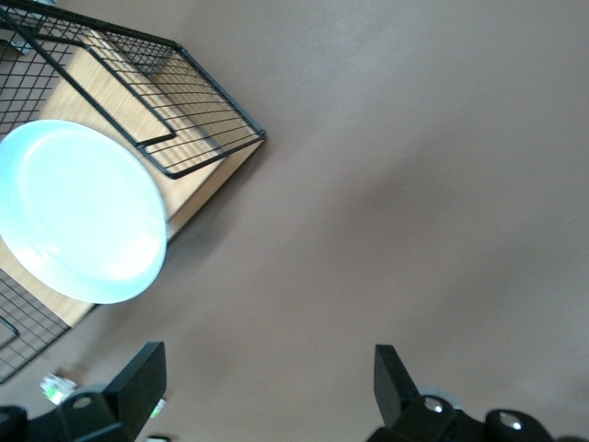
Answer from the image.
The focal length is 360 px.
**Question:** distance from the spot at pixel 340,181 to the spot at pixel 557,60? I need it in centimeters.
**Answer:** 27.0 centimeters

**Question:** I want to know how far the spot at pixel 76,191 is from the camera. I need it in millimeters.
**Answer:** 346 millimeters

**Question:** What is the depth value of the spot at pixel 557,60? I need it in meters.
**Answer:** 0.380 meters

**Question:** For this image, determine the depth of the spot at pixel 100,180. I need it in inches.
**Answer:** 13.3 inches

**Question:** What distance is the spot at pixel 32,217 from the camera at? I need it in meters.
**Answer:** 0.363 meters

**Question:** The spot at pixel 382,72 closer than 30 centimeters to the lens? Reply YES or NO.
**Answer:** NO

